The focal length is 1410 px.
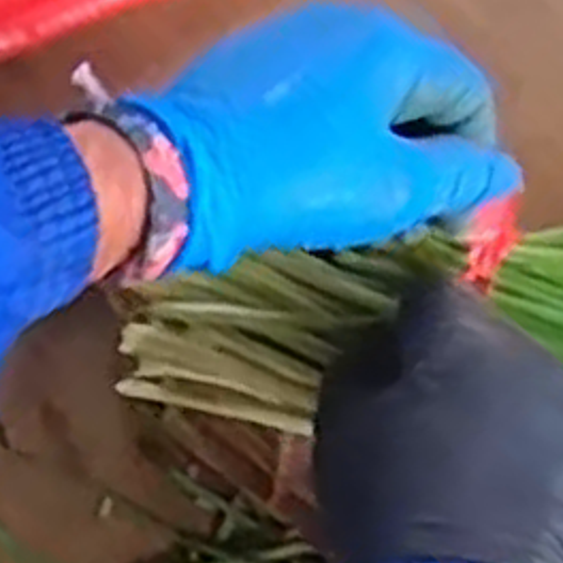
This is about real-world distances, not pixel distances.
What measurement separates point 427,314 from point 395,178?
0.04 m

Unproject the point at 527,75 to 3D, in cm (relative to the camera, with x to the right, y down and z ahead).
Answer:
(9.4, -7.9, 55.4)

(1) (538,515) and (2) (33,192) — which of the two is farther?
(1) (538,515)

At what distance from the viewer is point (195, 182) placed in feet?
1.20

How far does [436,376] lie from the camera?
0.38 meters

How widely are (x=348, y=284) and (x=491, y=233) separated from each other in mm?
47

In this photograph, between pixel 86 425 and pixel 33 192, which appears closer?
pixel 33 192

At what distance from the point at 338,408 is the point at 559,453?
0.205 feet

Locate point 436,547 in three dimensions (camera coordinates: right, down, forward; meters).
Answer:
(0.039, 0.067, 0.358)

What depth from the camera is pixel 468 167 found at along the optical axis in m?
0.41

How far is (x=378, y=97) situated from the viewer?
39.1cm

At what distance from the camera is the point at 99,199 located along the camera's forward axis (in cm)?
35.4

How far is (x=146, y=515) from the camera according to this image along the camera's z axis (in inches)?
31.24

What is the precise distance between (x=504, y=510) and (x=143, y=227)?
0.12m

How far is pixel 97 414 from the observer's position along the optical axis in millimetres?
800

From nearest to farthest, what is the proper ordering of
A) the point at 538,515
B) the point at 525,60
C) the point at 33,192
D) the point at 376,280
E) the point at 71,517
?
the point at 33,192 < the point at 538,515 < the point at 376,280 < the point at 525,60 < the point at 71,517

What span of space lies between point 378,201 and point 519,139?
0.572 ft

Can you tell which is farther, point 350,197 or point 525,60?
point 525,60

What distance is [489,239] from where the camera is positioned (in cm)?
45.0

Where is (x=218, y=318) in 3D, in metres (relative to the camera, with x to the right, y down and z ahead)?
(-0.020, 0.012, 0.457)

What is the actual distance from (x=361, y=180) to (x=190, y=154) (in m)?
0.05

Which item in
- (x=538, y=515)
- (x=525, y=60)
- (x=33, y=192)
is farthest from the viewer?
(x=525, y=60)

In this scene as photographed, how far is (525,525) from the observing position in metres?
0.37
